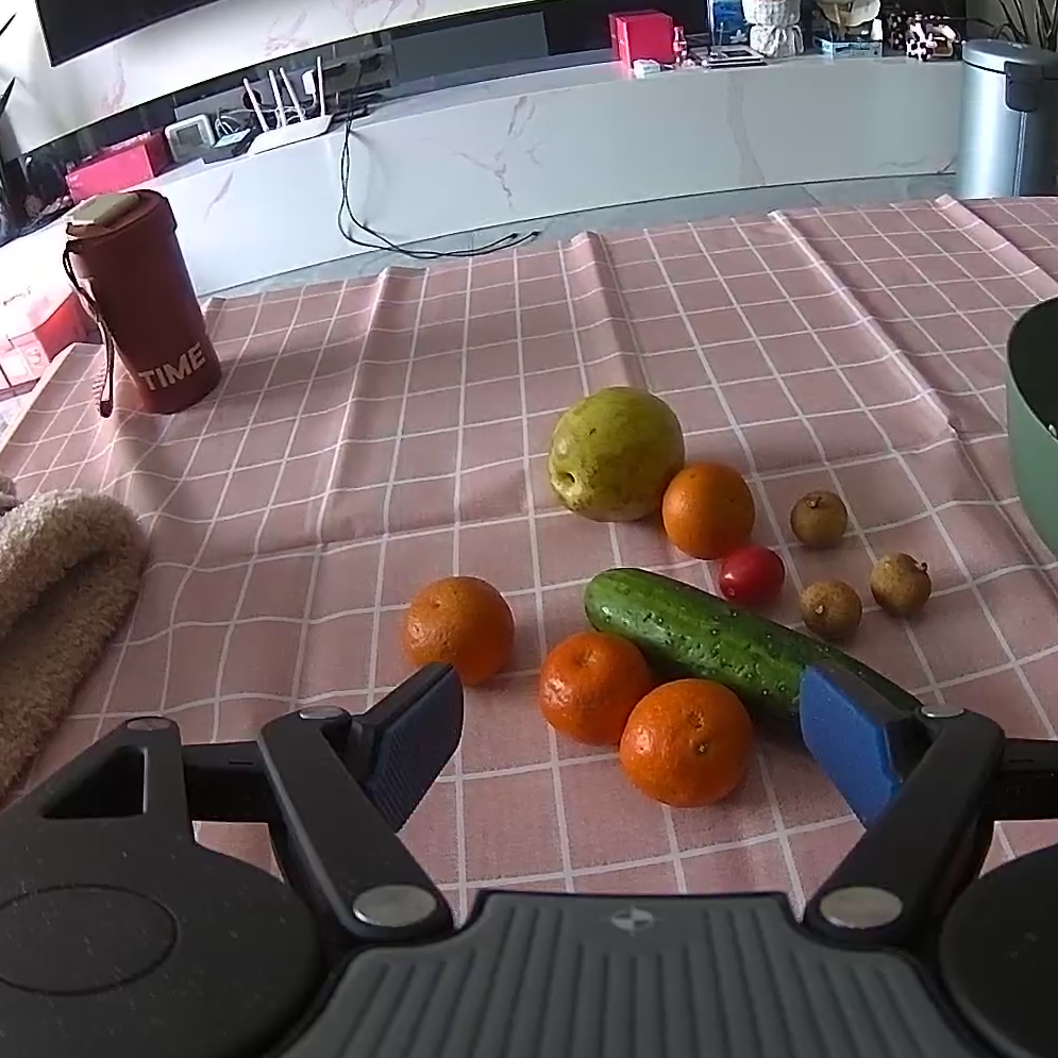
A gripper closing on the orange at (688, 734) needs an opening of about 4.3 cm.
A straight line from the orange at (688, 734) to the cucumber at (688, 633) would be 4.9 cm long.
Of the cucumber and the orange at (688, 734), the one farther from the camera is the cucumber.
